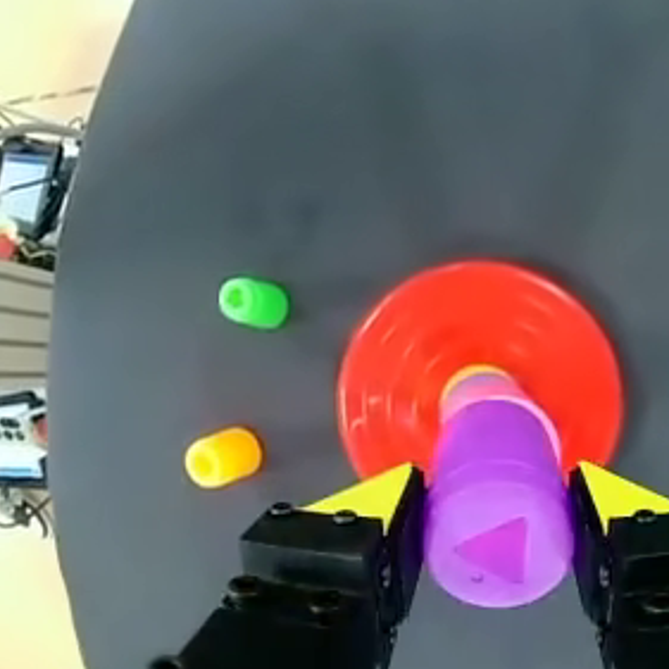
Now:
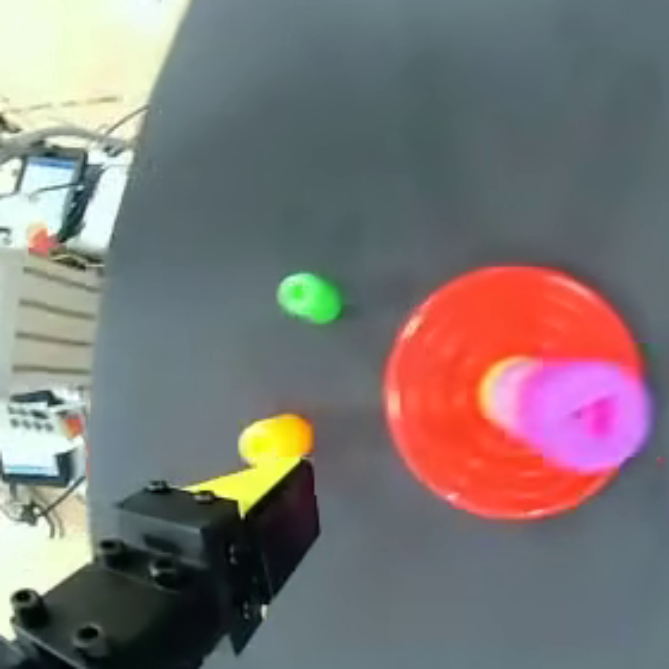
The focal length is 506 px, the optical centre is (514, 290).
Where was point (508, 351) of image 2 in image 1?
[468, 354]
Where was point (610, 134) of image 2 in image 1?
[583, 110]
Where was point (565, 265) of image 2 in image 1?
[532, 258]
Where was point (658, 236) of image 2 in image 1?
[637, 224]
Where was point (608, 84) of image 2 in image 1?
[581, 55]
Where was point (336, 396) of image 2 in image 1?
[286, 407]
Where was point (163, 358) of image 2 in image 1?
[115, 368]
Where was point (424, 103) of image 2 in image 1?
[377, 83]
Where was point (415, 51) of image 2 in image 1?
[368, 27]
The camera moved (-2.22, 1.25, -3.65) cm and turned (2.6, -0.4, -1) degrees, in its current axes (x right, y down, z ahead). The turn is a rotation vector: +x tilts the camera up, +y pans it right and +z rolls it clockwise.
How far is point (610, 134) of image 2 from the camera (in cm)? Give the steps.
In image 1: (583, 110)
Lens distortion: too large to triangulate
Depth by eye ≈ 38.1 cm
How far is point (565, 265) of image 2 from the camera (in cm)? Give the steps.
In image 1: (532, 258)
Lens distortion: small
With the camera's turn undone = (532, 258) rotated by (-2.6, 0.4, 1) degrees = (536, 281)
Disparity in x = 536 − 565 = -29 px
Pixels from centre = 536 − 514 = 22 px
Depth = (focal length × move right − pixels from centre × move ahead) ÷ disparity = (506 × (-2.22) − 22 × (-3.65)) ÷ (-29) = (-1123.32 − (-80.3)) ÷ (-29) = -1043.02 ÷ (-29) = 36.0 cm
